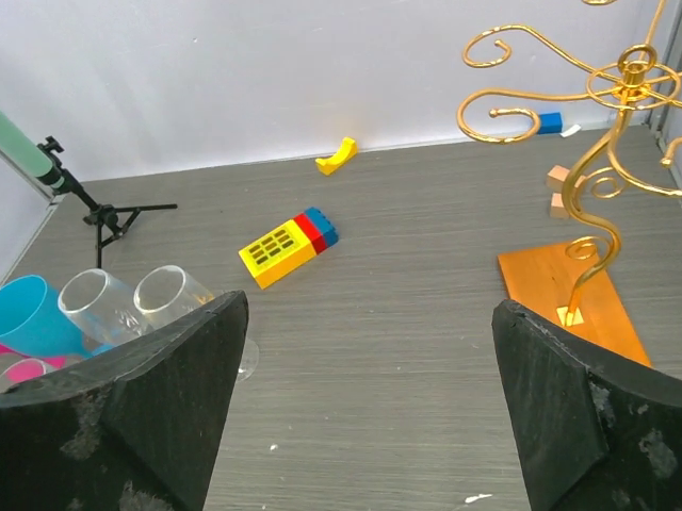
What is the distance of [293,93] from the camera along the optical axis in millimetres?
783

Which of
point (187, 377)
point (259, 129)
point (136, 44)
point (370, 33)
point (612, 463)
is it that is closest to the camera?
point (612, 463)

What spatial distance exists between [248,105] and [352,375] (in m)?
0.509

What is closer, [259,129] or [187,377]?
[187,377]

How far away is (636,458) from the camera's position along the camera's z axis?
65mm

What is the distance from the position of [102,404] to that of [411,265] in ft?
1.919

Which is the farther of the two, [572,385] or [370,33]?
[370,33]

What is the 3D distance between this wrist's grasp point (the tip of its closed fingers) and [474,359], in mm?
429

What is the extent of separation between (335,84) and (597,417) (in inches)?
29.55

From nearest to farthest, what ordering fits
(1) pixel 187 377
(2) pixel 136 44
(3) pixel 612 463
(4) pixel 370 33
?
(3) pixel 612 463
(1) pixel 187 377
(4) pixel 370 33
(2) pixel 136 44

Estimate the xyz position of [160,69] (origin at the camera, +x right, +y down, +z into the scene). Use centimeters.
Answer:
(-29.8, -30.9, 78.7)

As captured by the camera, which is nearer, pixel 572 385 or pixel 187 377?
pixel 572 385

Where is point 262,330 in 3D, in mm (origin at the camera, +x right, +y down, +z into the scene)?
(-107, 104, 646)

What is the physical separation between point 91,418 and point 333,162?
0.758 m

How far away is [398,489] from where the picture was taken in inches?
18.66

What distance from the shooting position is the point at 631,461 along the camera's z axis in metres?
0.067

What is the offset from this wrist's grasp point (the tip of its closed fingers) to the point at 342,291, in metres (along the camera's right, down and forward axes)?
(-0.005, 0.033, 0.501)

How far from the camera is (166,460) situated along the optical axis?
0.098 m

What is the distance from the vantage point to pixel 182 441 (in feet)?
0.347

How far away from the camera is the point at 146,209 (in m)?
0.862

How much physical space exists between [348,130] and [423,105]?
0.459ft

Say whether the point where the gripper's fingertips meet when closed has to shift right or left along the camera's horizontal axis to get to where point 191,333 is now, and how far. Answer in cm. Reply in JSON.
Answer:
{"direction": "left", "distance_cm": 4.4}

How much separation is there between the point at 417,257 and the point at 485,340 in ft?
0.523

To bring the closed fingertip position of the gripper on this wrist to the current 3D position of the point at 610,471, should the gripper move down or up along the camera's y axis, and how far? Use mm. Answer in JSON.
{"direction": "down", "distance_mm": 19}

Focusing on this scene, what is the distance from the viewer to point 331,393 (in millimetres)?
560

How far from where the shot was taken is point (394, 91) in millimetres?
751

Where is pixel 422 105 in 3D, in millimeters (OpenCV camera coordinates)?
(138, -251, 764)
